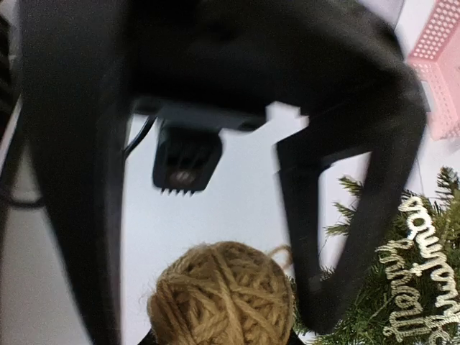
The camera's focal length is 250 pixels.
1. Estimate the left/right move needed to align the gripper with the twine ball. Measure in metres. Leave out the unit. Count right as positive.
0.001
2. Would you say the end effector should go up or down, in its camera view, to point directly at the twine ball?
up
